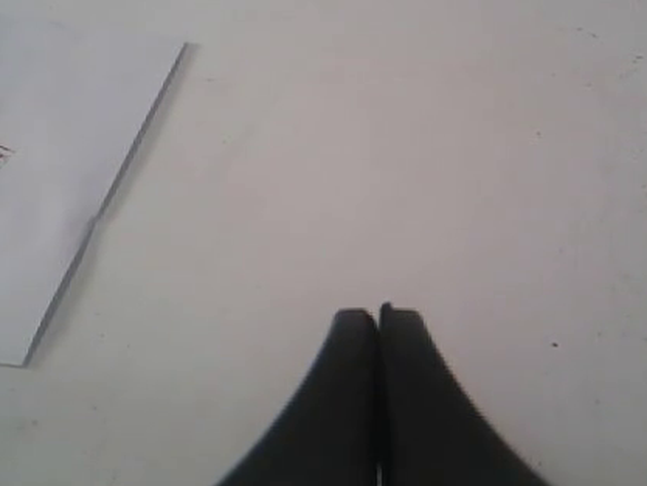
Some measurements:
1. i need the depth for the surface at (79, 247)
Approximately 265 millimetres
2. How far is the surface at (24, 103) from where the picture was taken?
Approximately 301 millimetres
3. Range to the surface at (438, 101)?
Approximately 308 millimetres
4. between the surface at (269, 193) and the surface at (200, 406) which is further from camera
The surface at (269, 193)
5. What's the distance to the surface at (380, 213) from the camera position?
Approximately 275 millimetres
